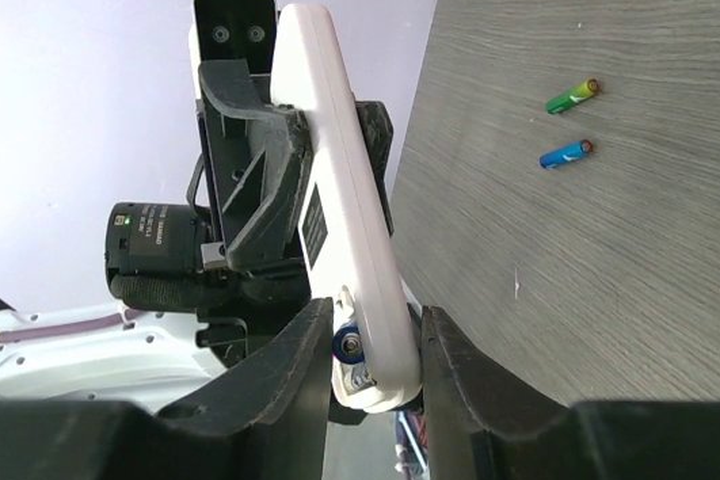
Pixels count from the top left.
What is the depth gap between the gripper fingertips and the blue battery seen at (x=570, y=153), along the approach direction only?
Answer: about 18.4 centimetres
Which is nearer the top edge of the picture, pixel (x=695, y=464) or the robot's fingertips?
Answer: the robot's fingertips
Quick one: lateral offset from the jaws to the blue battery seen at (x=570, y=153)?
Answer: 11.9 centimetres to the right
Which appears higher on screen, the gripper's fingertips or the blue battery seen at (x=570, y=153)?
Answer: the blue battery seen at (x=570, y=153)
